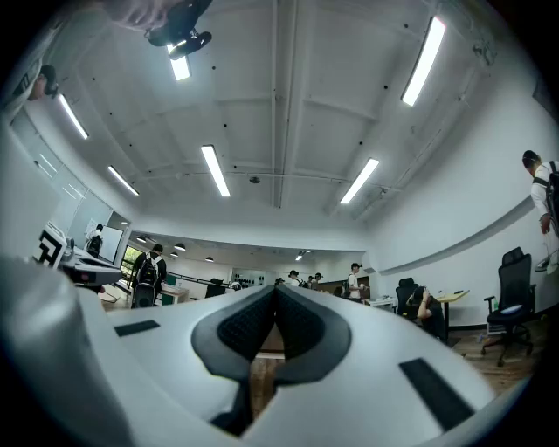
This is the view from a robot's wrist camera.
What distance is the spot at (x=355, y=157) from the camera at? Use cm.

233.7

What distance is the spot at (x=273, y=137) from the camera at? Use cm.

210.4

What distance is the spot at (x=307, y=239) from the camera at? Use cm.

363.2

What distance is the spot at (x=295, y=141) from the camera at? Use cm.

213.8

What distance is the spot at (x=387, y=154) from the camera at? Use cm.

203.4

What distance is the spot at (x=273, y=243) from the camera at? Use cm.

354.9

